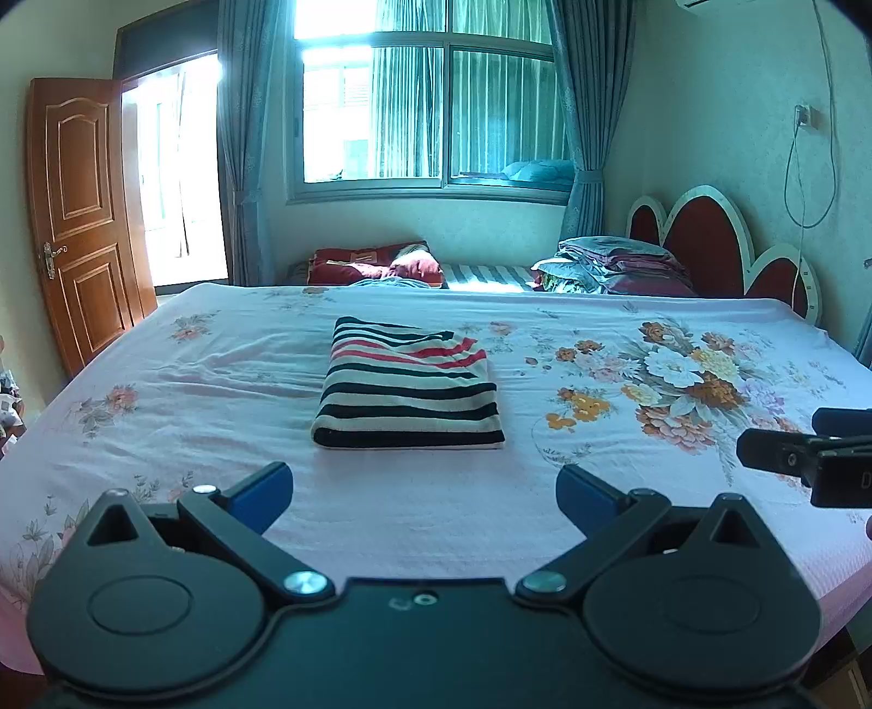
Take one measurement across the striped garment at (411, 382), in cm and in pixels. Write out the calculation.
Actual span ≈ 20.8 cm
Edges: (323, 382), (494, 382)
Apparent span = 494 − 323 = 171 px
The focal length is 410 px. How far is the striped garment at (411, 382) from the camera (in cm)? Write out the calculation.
Depth = focal length × actual span / apparent span = 410 × 20.8 / 171 = 49.9 cm
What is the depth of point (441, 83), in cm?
183.3
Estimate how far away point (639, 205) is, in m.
1.975
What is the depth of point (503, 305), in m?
0.854
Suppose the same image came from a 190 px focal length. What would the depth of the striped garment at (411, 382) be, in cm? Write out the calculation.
Depth = focal length × actual span / apparent span = 190 × 20.8 / 171 = 23.1 cm
